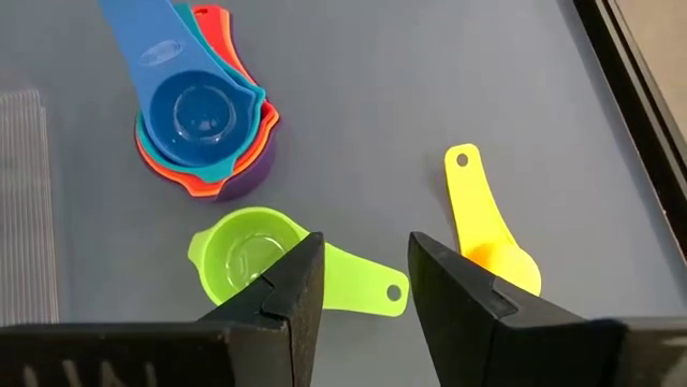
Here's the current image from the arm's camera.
- In Hebrew reading order, which of the green cup at (x=242, y=254) or the yellow cup at (x=488, y=231) would be read last?
- The green cup
- If I want to set a napkin beside the yellow cup at (x=488, y=231) on the side facing the green cup at (x=242, y=254), which side of the yellow cup at (x=488, y=231) is that in the image, left or right?
- Left
- Quick one, camera's view: which side of the blue cup at (x=195, y=106) is farther from the gripper, right or left?
- Left
- Treating the image as a 2D array with row 0 at the bottom, is the yellow cup at (x=488, y=231) in a lower-numbered row than the blue cup at (x=195, y=106)?
- Yes
